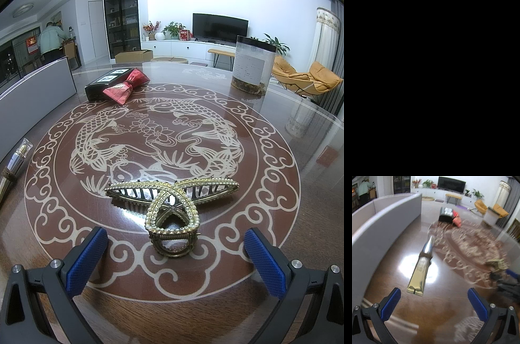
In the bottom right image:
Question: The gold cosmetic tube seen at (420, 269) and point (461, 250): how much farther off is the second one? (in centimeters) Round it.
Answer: Around 6 cm deeper.

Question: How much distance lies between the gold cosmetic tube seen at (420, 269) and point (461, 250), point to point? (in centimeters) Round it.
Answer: Just about 12 cm.

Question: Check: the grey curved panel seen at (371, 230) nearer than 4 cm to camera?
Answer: Nope

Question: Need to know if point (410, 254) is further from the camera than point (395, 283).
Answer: Yep

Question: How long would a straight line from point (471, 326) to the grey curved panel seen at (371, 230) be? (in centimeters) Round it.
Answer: Somewhere around 25 cm.

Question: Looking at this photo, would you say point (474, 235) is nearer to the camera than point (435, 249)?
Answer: Nope

